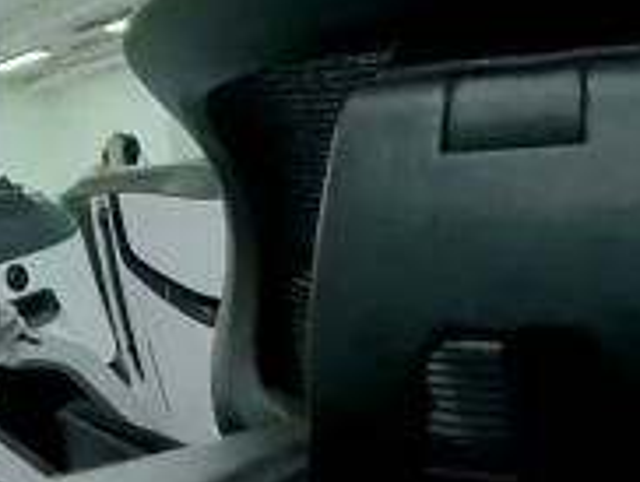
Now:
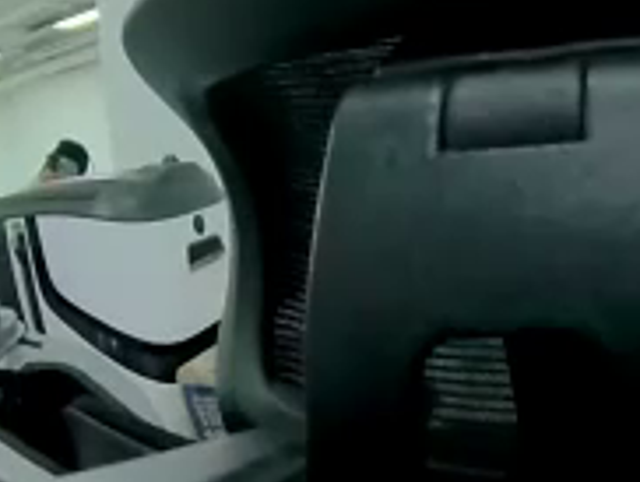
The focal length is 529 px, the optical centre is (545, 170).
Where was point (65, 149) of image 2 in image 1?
[119, 140]
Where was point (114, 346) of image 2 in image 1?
[182, 296]
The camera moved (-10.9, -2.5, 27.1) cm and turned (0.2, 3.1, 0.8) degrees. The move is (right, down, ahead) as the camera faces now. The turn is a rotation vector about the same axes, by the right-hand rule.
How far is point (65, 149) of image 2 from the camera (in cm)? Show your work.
In image 1: (119, 140)
Lens distortion: too large to triangulate
Estimated depth ≈ 206.7 cm
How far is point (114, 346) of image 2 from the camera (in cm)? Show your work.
In image 1: (182, 296)
Lens distortion: too large to triangulate
Estimated depth ≈ 98.0 cm
